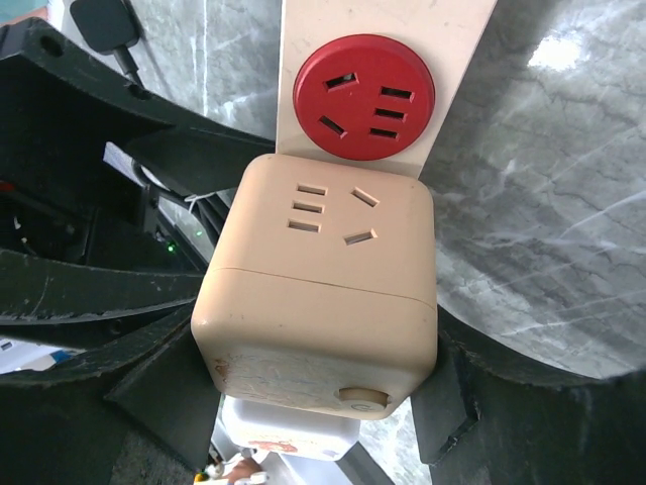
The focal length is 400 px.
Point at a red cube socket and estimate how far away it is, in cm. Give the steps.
Position in the image: (364, 90)
Endpoints: (294, 97), (434, 97)
Apparent size = 434 − 294 = 140 px
Actual size ≈ 3.5 cm
Depth = focal length × actual size / apparent size = 400 × 3.5 / 140 = 10.0 cm
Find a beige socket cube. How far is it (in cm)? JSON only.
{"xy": [315, 313], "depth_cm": 8.9}
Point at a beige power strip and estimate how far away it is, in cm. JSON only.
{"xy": [440, 29], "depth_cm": 8.8}
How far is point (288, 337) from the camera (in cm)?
8.6
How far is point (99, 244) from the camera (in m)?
0.165
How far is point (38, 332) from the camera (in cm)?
12.8
